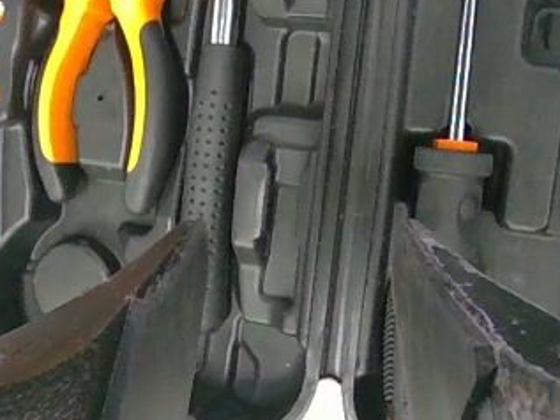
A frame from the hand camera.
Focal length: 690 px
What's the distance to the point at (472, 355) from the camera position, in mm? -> 79 mm or so.
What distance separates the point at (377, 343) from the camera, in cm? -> Estimated at 23.1 cm.
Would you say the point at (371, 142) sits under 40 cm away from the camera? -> Yes.
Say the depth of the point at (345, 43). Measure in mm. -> I'd say 219 mm.
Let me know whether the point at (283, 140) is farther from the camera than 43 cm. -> No.
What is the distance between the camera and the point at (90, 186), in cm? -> Roughly 27.4 cm.
